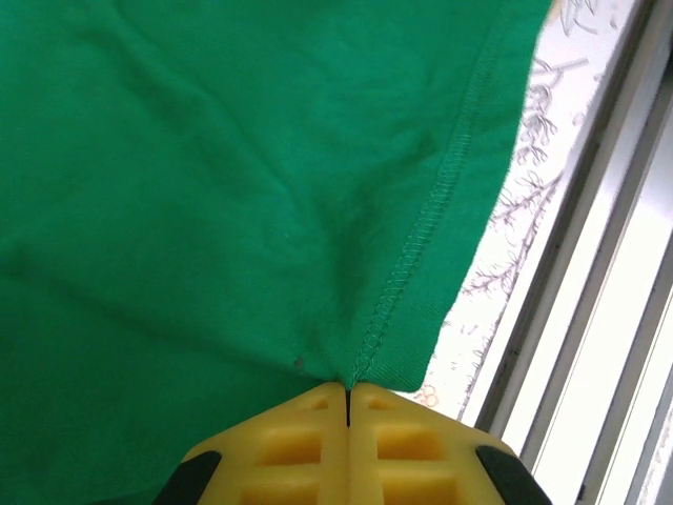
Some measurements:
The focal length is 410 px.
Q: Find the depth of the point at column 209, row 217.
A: Approx. 6.4 in
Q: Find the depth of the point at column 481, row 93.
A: Approx. 6.6 in
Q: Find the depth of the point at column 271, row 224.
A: Approx. 6.4 in
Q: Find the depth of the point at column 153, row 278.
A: Approx. 6.2 in
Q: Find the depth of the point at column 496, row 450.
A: Approx. 2.5 in
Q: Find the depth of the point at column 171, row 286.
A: Approx. 6.1 in
